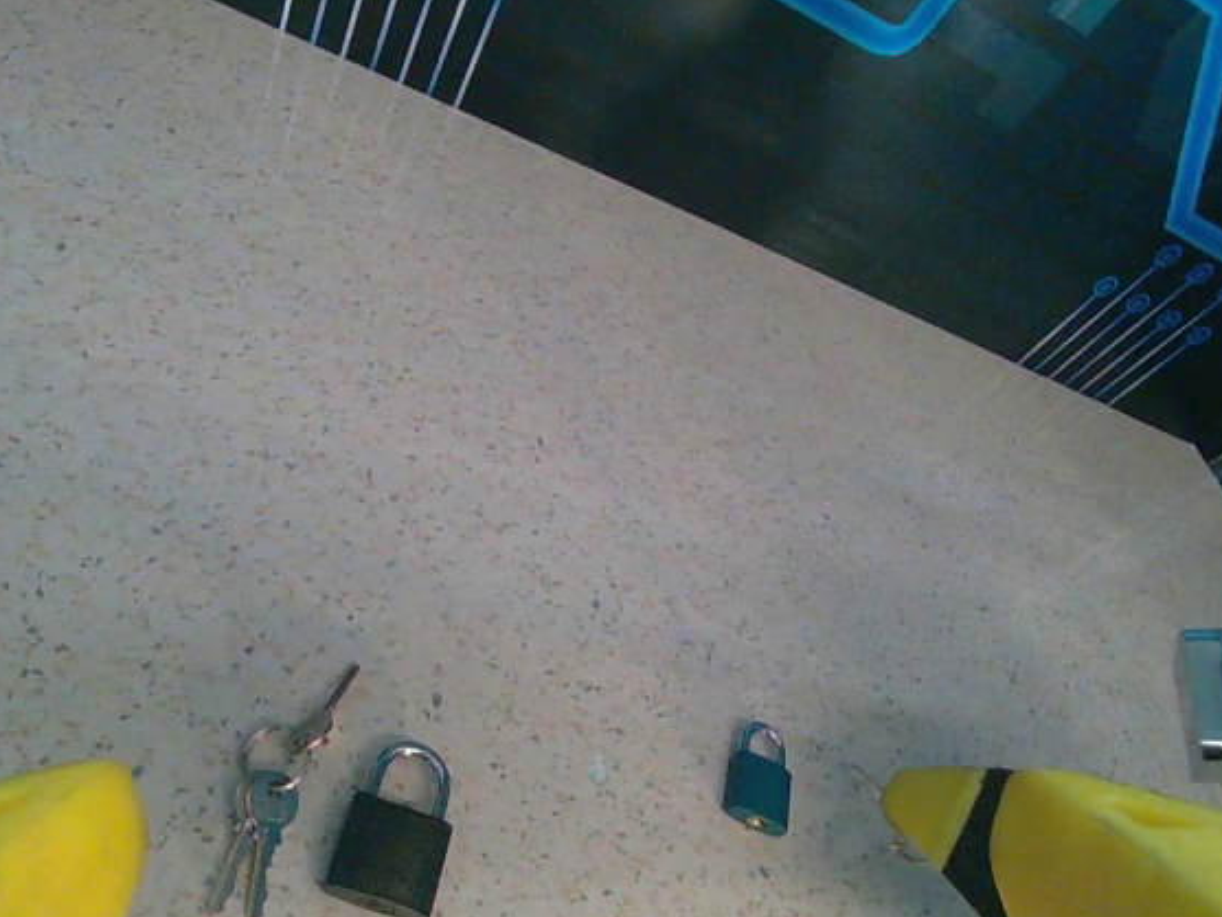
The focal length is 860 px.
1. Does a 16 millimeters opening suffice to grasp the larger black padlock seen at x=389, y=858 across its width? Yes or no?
no
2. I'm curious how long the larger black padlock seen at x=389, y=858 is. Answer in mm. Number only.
52
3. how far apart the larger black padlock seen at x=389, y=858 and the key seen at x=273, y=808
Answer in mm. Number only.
37
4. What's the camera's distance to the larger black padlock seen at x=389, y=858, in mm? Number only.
245
